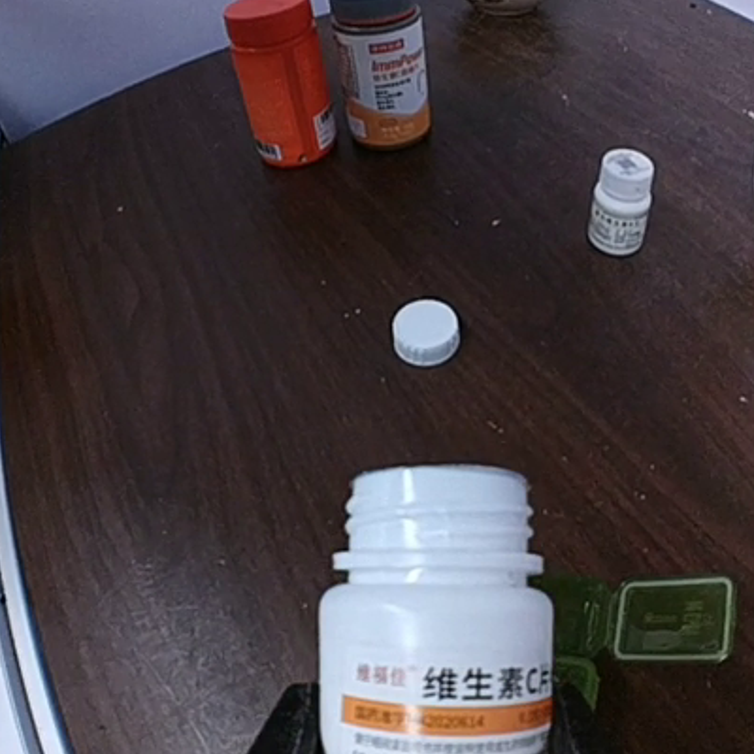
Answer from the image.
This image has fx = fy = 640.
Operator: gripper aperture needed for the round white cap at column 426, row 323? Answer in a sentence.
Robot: I'd say 1 inch.
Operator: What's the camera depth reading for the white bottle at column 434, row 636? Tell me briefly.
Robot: Roughly 3 inches from the viewpoint.
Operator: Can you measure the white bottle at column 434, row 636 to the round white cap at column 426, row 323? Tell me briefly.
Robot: ~9 inches
